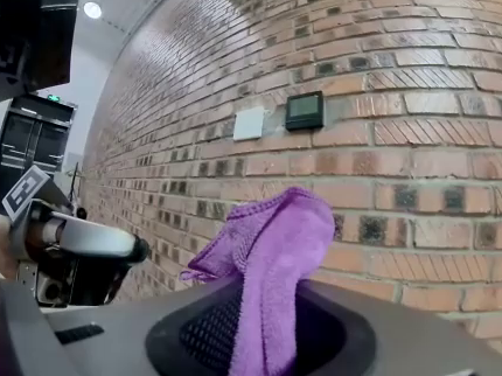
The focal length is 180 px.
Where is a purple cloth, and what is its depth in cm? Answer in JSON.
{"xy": [276, 241], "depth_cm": 9.5}
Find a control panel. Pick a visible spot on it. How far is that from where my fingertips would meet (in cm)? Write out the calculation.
Where the fingertips would meet: pixel (252, 268), depth ≈ 10.7 cm
Control panel: pixel (305, 108), depth ≈ 37.8 cm
Ahead = object depth − fingertip depth = 37.8 − 10.7 = 27.1 cm
Right of the fingertips ≈ 10.2 cm
Down from the fingertips ≈ -23.1 cm
Total distance = √(ahead² + right² + down²) = √(27.1² + 10.2² + (-23.1)²) = 37.0 cm
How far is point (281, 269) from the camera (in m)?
0.086
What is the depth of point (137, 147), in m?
0.920
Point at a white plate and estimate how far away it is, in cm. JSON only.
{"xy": [249, 125], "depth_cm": 46.3}
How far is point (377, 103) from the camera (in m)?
0.305
